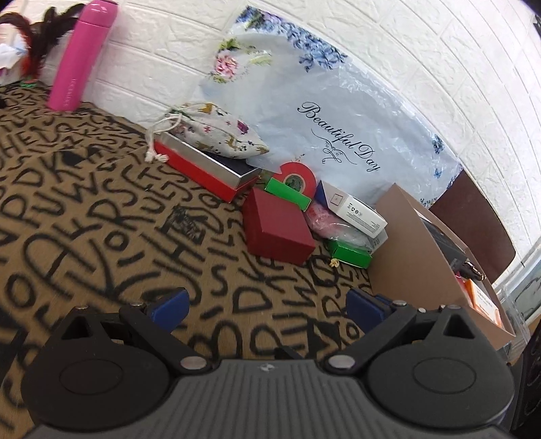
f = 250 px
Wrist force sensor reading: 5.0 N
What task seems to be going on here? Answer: The gripper seems to be getting ready to pick up an item from the cluttered table.
Depth reading at the green box near 287,192, in cm? Digits only. Answer: 32.8
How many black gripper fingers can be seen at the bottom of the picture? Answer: Two gripper fingers
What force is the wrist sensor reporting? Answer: The wrist sensor is reporting 5.0 N.
how about the long red-and-silver box near 203,167, is it farther than 40 centimetres from the camera Answer: no
does the pink bottle near 83,56 sit further than 9.3 centimetres away from the lens Answer: yes
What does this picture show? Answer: A black gripper reaches over a table with a patterned brown cover, where a red block, boxes, floral bags and other small items sit near a white brick wall.
camera distance: the point near 324,218 less than the spot at 156,263? Answer: no
